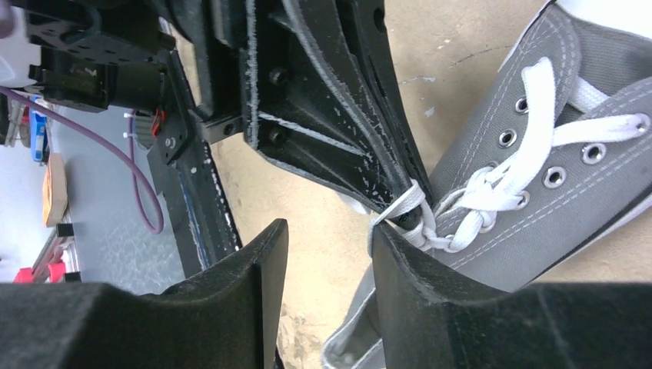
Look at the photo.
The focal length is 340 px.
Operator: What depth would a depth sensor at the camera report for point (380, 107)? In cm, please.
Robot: I'd estimate 12.6 cm.
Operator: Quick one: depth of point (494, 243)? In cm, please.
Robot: 14.8 cm or so.
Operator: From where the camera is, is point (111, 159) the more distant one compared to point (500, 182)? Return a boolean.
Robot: true
